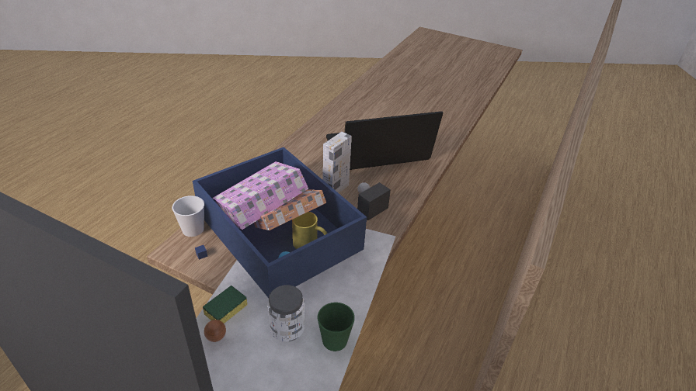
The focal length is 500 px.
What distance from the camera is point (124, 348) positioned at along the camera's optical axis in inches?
26.21

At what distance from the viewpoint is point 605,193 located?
8.669 feet

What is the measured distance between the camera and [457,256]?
2.23m

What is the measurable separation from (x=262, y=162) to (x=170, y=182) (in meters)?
1.23

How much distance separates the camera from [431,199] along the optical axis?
2.54 meters

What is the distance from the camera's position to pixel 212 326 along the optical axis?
1.10 m

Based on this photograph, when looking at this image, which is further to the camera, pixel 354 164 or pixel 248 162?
pixel 354 164

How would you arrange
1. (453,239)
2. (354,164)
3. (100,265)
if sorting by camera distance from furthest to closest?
1. (453,239)
2. (354,164)
3. (100,265)

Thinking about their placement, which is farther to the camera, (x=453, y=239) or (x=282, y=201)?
(x=453, y=239)

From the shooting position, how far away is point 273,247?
53.67 inches

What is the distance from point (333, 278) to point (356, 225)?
0.15 m

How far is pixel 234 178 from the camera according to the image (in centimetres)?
146.6

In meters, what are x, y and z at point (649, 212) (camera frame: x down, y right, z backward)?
(0.085, 1.539, -2.537)

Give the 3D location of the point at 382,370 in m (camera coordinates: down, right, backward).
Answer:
(0.625, 0.123, -1.774)

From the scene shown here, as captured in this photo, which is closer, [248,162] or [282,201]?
[282,201]

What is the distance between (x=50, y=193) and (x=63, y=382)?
1.80 m

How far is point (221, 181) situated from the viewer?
144.0cm

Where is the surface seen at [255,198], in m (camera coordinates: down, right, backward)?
(0.007, -0.232, -1.257)

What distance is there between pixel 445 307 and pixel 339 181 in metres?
0.80

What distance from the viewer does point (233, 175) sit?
4.781 feet

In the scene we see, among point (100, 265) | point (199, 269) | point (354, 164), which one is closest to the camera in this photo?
point (100, 265)

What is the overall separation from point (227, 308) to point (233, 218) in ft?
0.75

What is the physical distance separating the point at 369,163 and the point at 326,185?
30.8cm
